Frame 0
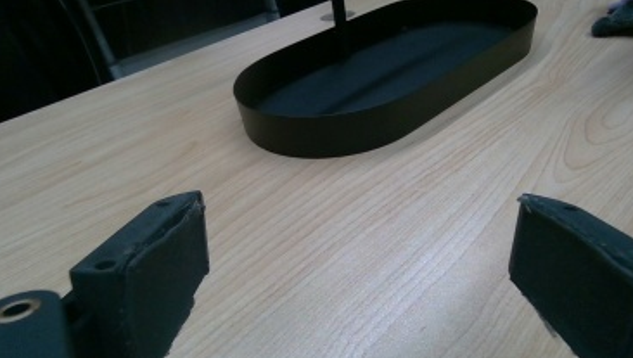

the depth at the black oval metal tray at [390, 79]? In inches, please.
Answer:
About 13.1 in.
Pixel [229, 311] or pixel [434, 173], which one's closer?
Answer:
Pixel [229, 311] is closer.
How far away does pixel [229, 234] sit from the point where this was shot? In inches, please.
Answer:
It's 8.1 in away.
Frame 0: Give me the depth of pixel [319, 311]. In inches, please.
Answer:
Estimated at 6.2 in.
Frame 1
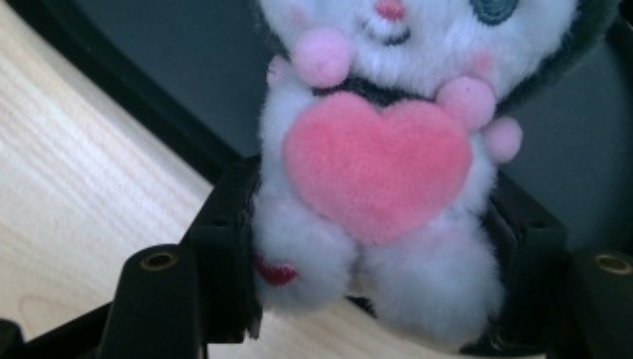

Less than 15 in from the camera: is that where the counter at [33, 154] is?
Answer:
Yes
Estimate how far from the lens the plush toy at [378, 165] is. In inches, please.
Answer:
That's 2.4 in.
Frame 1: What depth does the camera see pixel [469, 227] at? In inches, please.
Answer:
Maybe 2.8 in.
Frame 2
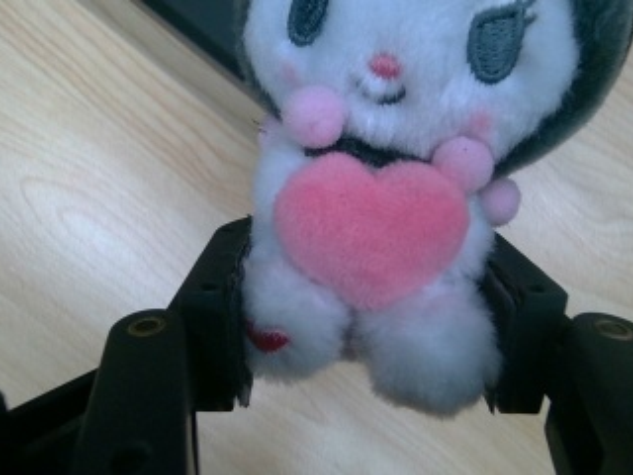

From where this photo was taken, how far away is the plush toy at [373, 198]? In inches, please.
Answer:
Around 2.4 in.
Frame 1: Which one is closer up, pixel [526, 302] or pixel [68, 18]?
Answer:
The nearer one is pixel [526, 302].
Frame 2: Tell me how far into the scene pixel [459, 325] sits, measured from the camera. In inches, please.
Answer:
That's 2.7 in.
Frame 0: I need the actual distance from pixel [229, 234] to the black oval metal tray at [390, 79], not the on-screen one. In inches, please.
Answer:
Around 8.1 in, point to point.
